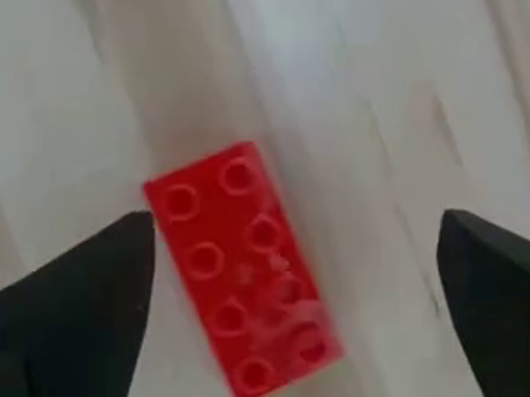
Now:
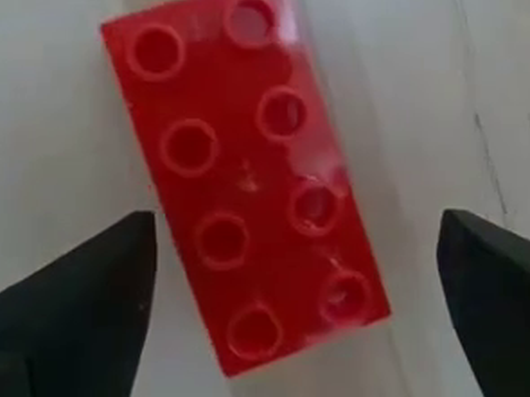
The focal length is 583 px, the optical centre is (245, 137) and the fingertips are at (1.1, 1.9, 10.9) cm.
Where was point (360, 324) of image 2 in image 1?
[324, 363]
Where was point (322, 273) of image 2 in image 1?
[295, 333]
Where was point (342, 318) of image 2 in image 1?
[311, 360]
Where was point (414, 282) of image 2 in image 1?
[359, 331]
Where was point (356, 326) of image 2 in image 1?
[322, 364]
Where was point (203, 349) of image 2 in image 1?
[220, 388]
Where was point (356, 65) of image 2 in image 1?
[313, 182]
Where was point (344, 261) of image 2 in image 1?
[308, 324]
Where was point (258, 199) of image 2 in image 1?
[250, 289]
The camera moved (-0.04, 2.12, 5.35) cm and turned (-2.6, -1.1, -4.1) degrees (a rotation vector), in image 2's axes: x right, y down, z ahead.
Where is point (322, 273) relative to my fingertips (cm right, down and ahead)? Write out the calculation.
Match in image 1: (295, 333)
Lens distortion: small
Without the rotation = (295, 333) rotated by (2.6, 1.1, 4.1) degrees = (292, 308)
Parallax in y = 308 - 273 = 35 px
Pixels from centre = 308 - 137 = 171 px
Depth = (focal length * move down - pixels from centre * move ahead) / parallax = (583 * 2.12 - 171 * 5.35) / 35 = (1235.96 - 914.85) / 35 = 321.11 / 35 = 9.2 cm
Right of the camera = (x - centre x) * depth / focal length = (322 - 245) * 9.2 / 583 = 1.2 cm
Down from the camera = (y - centre y) * depth / focal length = (273 - 137) * 9.2 / 583 = 2.1 cm
From the fingertips = (right, down, depth) - fingertips = (1.2, 2.1, 9.2) - (1.1, 1.9, 10.9) = (0.1, 0.2, -1.7) cm
Between the fingers? yes
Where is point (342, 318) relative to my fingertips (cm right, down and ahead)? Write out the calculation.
Match in image 1: (311, 360)
Lens distortion: small
Without the rotation = (311, 360) rotated by (2.6, 1.1, 4.1) degrees = (306, 335)
Parallax in x = 306 - 342 = -36 px
Pixels from centre = 306 - 245 = 61 px
Depth = (focal length * move right - pixels from centre * move ahead) / parallax = (583 * (-0.04) - 61 * 5.35) / (-36) = (-23.32 - 326.35) / (-36) = -349.67 / (-36) = 9.7 cm
Right of the camera = (x - centre x) * depth / focal length = (342 - 245) * 9.7 / 583 = 1.6 cm
Down from the camera = (y - centre y) * depth / focal length = (318 - 137) * 9.7 / 583 = 3.0 cm
From the fingertips = (right, down, depth) - fingertips = (1.6, 3.0, 9.7) - (1.1, 1.9, 10.9) = (0.5, 1.1, -1.2) cm
Between the fingers? yes
